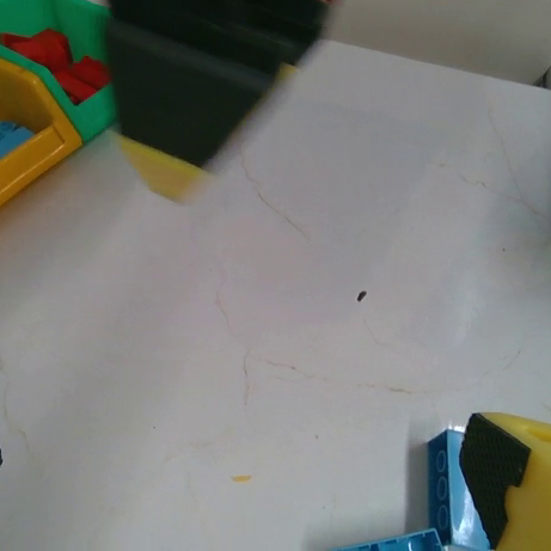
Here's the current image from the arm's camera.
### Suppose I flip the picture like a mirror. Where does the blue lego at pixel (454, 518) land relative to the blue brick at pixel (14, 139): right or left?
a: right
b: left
b

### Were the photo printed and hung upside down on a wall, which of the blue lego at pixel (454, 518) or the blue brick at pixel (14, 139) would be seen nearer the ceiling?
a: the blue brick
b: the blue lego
b

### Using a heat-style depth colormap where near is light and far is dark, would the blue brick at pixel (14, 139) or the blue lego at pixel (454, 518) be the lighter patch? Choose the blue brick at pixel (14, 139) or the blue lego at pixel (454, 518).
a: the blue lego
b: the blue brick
a

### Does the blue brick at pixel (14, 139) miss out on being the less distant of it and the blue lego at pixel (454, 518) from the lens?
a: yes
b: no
a

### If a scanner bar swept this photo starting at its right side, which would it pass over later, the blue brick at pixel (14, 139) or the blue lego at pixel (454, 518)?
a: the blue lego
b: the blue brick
b

